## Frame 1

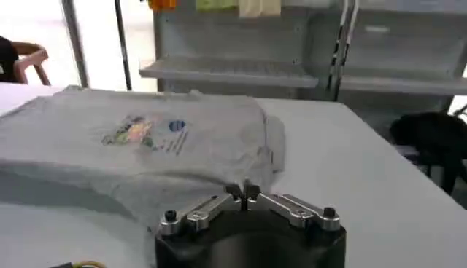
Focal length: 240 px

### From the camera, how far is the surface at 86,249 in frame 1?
24.0 centimetres

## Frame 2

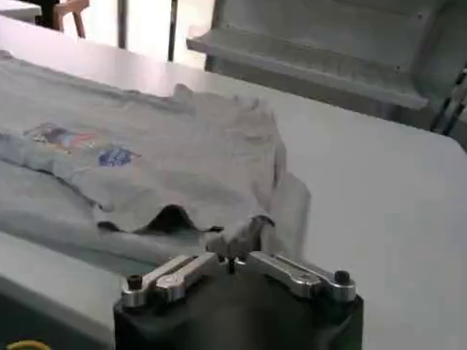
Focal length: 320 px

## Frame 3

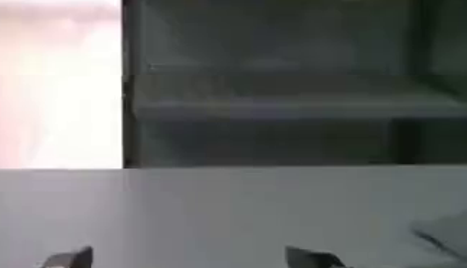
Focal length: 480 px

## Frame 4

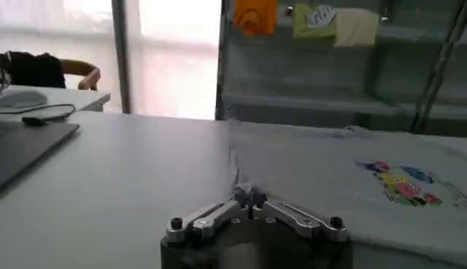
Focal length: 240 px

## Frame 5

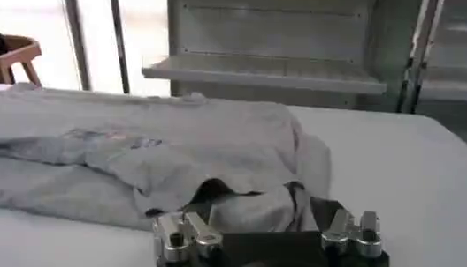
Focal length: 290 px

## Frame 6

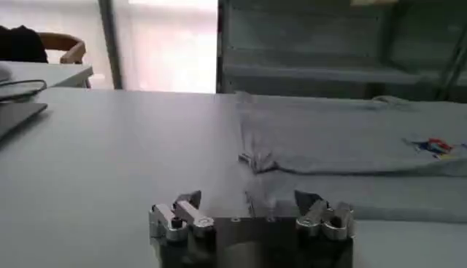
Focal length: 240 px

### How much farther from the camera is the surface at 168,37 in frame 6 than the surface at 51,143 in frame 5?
114.5 centimetres

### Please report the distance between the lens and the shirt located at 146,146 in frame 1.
41.9 centimetres

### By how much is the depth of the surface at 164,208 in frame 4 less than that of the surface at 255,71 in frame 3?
120.4 centimetres

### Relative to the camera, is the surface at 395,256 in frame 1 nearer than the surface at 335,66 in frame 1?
Yes

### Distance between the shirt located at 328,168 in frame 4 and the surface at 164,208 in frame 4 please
30.3 centimetres

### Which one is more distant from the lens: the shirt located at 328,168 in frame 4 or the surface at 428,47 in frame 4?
The surface at 428,47 in frame 4

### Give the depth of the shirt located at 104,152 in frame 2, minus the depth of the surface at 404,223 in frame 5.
11.6 centimetres

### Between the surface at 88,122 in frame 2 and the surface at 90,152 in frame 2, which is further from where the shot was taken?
The surface at 88,122 in frame 2

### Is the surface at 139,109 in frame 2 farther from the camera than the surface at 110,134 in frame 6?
Yes

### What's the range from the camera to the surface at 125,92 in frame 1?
68.4 centimetres

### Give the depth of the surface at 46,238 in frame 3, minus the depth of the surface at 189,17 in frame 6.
-98.2 centimetres

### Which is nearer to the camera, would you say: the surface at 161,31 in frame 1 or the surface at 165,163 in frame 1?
The surface at 165,163 in frame 1

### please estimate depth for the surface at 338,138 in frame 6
37.3 centimetres

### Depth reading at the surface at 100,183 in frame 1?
30.4 centimetres

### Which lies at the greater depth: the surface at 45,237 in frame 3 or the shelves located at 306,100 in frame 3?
The shelves located at 306,100 in frame 3

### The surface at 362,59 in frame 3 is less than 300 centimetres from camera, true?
Yes

